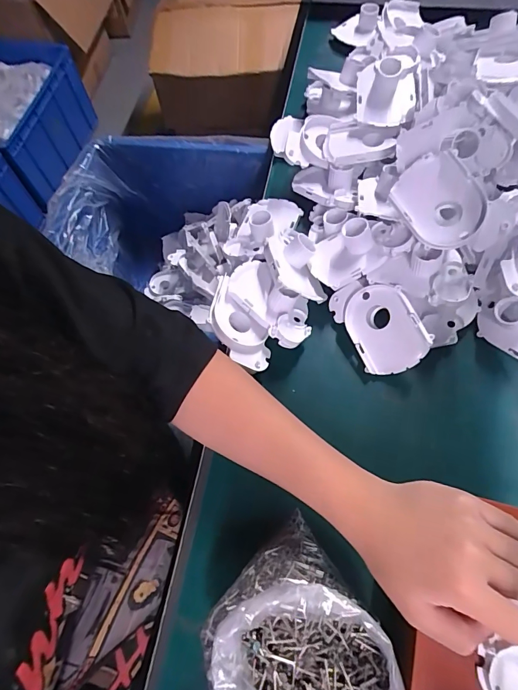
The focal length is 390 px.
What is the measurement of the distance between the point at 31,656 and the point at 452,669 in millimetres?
246

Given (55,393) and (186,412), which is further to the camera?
(186,412)

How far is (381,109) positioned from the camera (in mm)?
441

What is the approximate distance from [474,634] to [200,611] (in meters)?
0.196

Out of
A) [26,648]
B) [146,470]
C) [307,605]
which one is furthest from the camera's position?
[146,470]

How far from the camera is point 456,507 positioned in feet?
0.817

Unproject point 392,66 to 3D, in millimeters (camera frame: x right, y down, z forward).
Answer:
(145, -303, 427)

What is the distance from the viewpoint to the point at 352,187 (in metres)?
0.461

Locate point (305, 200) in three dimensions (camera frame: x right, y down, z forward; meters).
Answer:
(0.055, -0.172, 0.465)

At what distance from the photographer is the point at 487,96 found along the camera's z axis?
1.232 feet

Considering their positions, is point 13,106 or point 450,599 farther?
point 13,106

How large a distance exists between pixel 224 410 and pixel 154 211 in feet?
2.138

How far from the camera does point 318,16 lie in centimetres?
62.7

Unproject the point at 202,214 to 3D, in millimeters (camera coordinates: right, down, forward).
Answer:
(-125, -288, 867)

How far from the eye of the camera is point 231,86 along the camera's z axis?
1.091 m

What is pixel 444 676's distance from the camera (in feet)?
0.789

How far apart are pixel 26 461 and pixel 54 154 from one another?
1.426 m

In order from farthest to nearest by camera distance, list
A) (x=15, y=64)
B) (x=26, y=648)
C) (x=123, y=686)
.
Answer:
1. (x=15, y=64)
2. (x=123, y=686)
3. (x=26, y=648)

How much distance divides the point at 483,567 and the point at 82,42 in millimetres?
1910

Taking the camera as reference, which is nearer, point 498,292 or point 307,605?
point 307,605

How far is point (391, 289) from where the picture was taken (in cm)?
38.2

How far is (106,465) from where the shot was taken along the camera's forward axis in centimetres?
24.1

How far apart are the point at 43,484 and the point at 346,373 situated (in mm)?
278
